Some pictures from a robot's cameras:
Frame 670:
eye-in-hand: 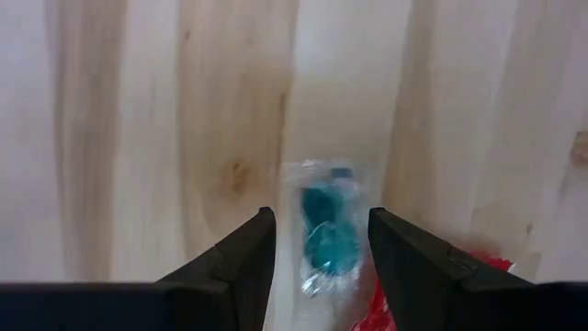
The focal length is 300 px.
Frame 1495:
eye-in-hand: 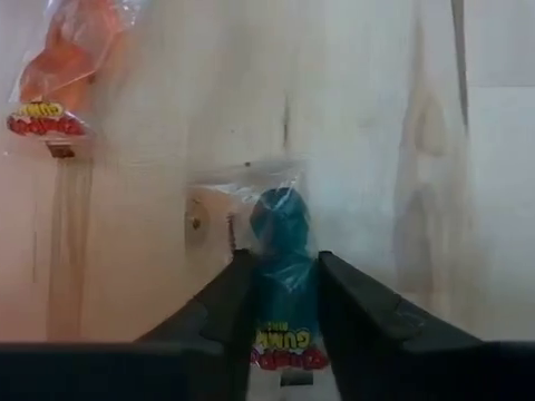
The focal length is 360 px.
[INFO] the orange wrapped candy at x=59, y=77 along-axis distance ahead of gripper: 2.5 centimeters
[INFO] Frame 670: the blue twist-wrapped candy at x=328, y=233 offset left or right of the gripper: Right 0.4 centimeters
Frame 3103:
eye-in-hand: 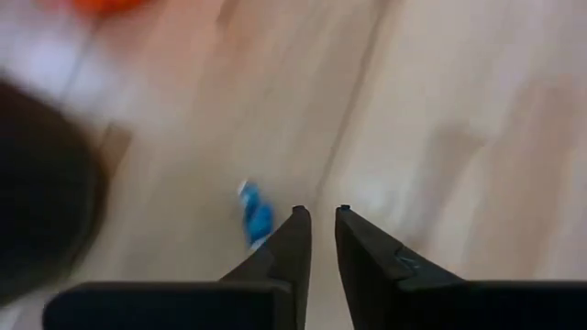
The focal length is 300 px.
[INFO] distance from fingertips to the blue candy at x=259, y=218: 8.3 centimeters
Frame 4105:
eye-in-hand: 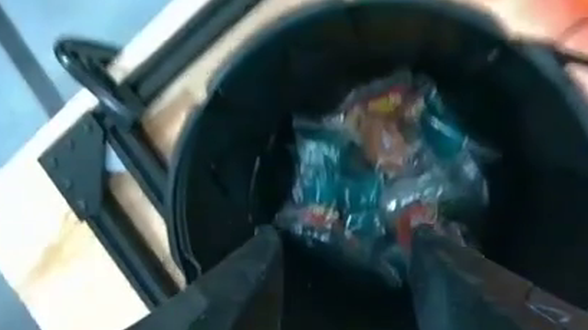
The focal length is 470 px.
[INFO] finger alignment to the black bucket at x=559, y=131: Right 8.8 centimeters and up 0.7 centimeters
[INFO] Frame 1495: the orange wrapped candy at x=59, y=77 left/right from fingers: Left 7.3 centimeters
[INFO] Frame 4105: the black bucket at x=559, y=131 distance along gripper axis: 7.6 centimeters
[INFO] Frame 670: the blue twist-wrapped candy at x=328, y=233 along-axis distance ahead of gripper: 1.8 centimeters
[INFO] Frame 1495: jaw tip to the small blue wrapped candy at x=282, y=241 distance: 1.8 centimeters
